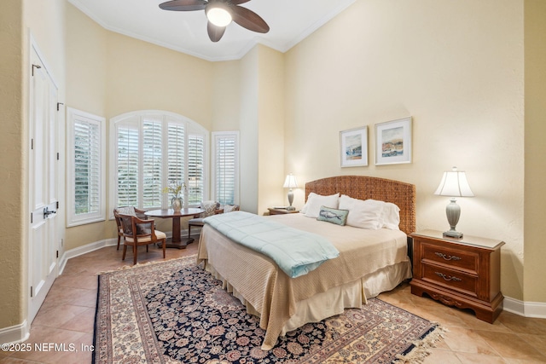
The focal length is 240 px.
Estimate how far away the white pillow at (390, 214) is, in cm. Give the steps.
Opposite edges: (392, 203), (390, 229)
Actual size ≈ 35.3 cm
Size in pixels = √((392 - 390)² + (229 - 203)²) = 26 px
Distance from the camera = focal length · actual size / size in pixels = 240 · 35.3 / 26 = 325.8 cm
